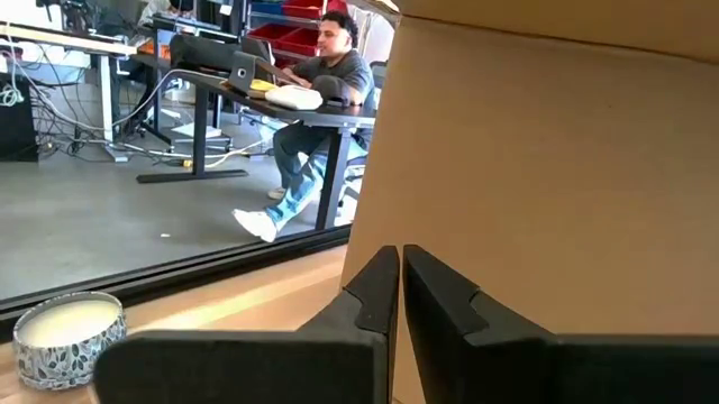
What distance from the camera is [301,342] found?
0.04 meters

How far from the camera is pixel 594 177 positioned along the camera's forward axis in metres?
0.17

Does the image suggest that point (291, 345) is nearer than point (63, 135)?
Yes

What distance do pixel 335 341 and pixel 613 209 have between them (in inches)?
6.99

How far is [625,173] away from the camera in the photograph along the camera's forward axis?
16.5 centimetres

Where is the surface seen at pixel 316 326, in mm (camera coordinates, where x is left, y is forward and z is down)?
(8, 62, 21)

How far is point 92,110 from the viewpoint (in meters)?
2.72

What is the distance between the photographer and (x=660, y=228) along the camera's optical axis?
0.16 meters

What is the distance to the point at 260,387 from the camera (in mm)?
36

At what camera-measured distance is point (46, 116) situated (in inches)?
100.33

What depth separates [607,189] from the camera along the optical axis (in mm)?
167

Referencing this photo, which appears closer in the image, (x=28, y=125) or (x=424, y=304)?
(x=424, y=304)

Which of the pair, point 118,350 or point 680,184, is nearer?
point 118,350

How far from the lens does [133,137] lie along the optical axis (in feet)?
9.57

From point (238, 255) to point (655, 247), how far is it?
462 millimetres

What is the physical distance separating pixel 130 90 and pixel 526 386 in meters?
3.45

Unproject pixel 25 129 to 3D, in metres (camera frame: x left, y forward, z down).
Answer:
(2.173, 2.323, -0.491)

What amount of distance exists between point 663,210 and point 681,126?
0.04 meters

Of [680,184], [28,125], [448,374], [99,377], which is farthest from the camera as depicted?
[28,125]

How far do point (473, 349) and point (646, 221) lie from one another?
154 mm

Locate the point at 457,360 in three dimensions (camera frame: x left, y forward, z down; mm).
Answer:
(-17, 65, 28)

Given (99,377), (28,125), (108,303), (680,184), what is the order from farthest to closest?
1. (28,125)
2. (108,303)
3. (680,184)
4. (99,377)

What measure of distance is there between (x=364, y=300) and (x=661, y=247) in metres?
0.16
